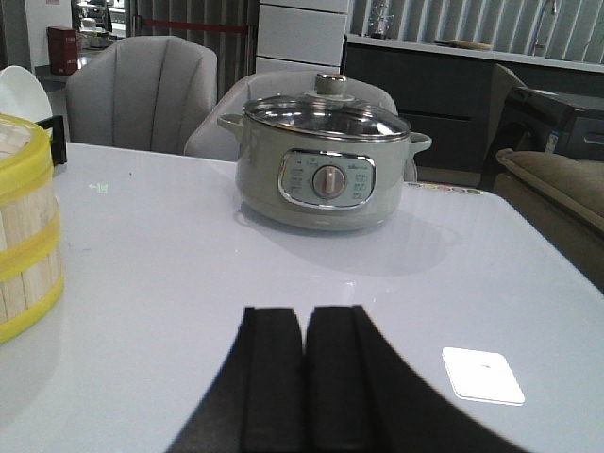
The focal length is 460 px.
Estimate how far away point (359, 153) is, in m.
0.572
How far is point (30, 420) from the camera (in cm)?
31.3
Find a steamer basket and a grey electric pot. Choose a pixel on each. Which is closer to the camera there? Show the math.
Steamer basket: pixel (30, 228), depth ≈ 38.1 cm
Grey electric pot: pixel (322, 162), depth ≈ 56.4 cm
Comparison: 38.1 < 56.4
Answer: steamer basket
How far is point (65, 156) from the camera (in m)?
0.776
